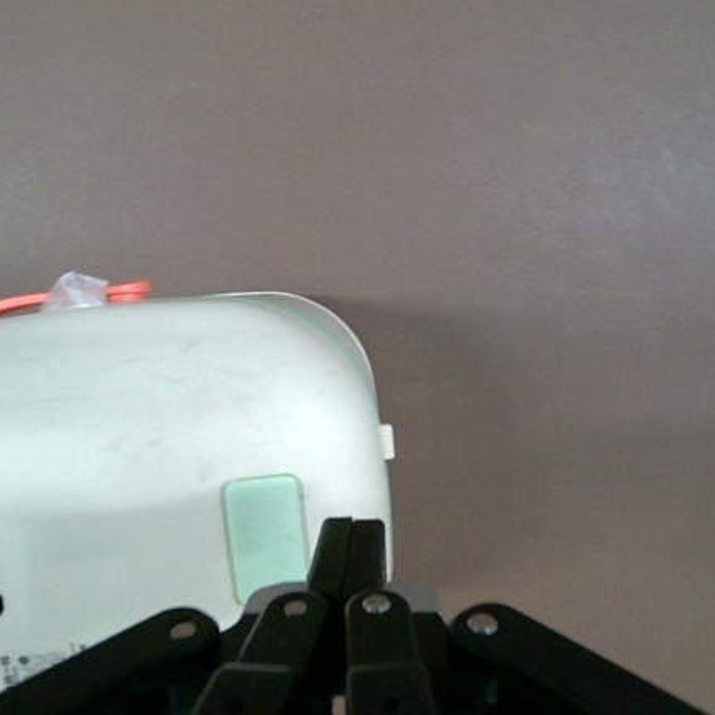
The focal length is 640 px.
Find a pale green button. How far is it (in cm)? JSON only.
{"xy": [264, 536], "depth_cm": 21.2}
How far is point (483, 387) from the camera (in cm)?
39.6
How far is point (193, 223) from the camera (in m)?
0.384
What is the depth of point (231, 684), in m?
0.081
